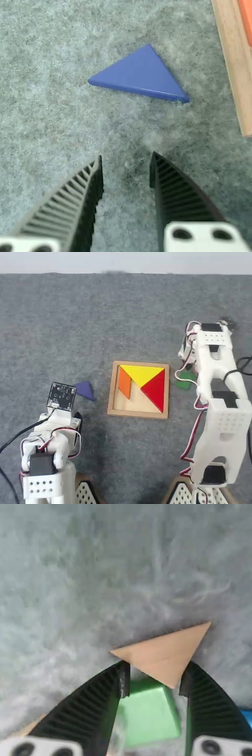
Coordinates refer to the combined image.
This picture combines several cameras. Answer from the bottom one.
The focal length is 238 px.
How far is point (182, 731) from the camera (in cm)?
13.9
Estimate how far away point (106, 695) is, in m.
0.098
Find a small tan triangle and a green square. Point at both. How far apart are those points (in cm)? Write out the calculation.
Small tan triangle: pixel (165, 651), depth ~ 11.0 cm
Green square: pixel (148, 713), depth ~ 12.9 cm
Difference in the image plane ~ 3.6 cm
Depth difference = 12.9 - 11.0 = 1.9 cm
Distance = sqrt(difference in the image plane**2 + depth difference**2) = sqrt(3.6**2 + 1.9**2) = 4.1 cm
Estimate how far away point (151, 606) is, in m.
0.108
